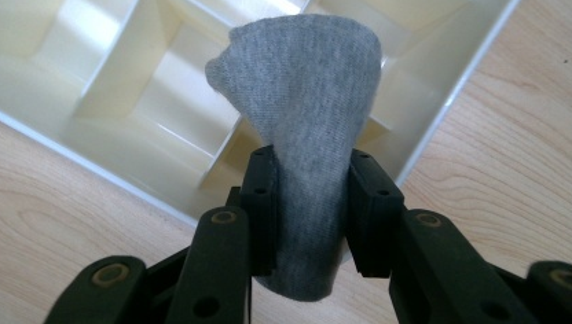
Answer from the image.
Out of the rolled grey sock at (310, 114) and the cream divided box at (96, 85), which one is the farther away? Reply in plain English.
Answer:
Probably the cream divided box.
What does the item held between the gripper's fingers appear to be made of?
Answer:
Soft knitted fabric.
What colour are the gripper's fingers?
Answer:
The gripper's fingers are black.
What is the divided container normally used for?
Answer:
Storing and organising small items.
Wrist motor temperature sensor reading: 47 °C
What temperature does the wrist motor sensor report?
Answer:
47 °C.
